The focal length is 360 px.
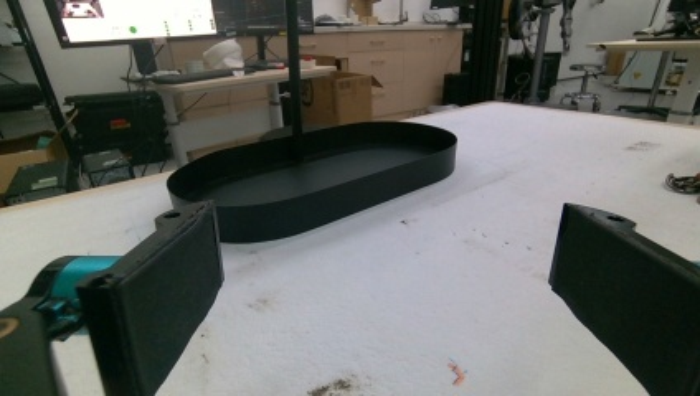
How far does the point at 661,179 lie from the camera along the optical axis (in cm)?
33.9

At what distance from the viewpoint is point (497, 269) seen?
22.1cm

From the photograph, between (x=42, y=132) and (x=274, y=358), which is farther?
(x=42, y=132)

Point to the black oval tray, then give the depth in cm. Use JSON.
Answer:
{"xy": [322, 169], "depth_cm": 39.8}

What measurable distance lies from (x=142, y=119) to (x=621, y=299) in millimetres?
2842

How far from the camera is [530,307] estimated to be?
0.190 m

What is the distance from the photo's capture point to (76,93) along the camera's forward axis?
2.460 m

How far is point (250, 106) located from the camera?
6.599ft

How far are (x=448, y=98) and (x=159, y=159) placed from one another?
2.517 meters

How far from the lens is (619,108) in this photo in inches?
121.24

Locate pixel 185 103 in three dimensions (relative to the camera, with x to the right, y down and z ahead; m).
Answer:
(-0.890, -0.515, 1.930)

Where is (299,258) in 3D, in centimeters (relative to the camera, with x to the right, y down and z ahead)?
(-3.4, 4.1, 24.3)

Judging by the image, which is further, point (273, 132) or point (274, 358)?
point (273, 132)

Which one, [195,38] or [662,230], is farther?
[195,38]

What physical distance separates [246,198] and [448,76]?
3.290 m

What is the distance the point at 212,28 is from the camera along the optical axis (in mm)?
1618

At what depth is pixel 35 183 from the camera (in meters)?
1.250

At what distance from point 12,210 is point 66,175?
1261mm
